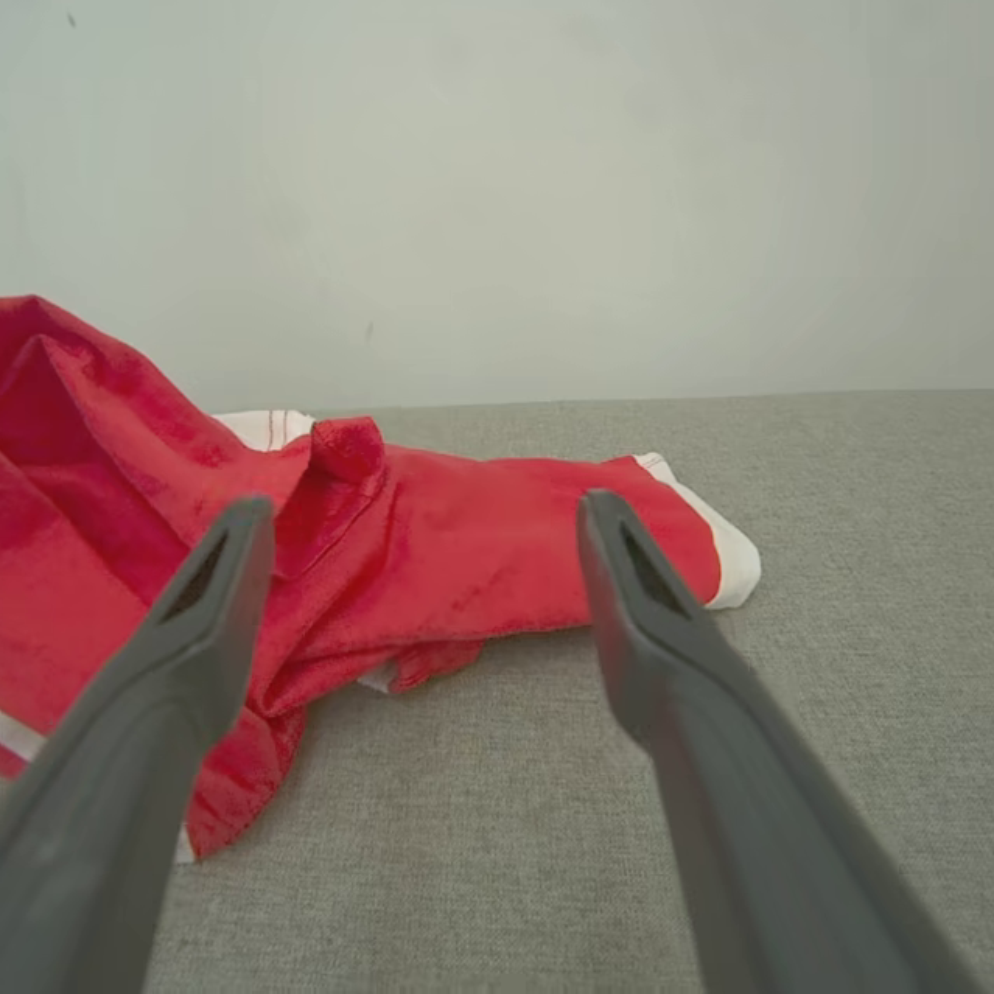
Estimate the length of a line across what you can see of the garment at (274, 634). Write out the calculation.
Physical size ≈ 13.3 cm
Endpoints: (220, 850), (329, 420)
Apparent size = √((329 - 220)² + (850 - 420)²) = 444 px
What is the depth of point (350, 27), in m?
0.524
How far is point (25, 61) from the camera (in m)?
0.555
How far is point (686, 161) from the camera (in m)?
0.541
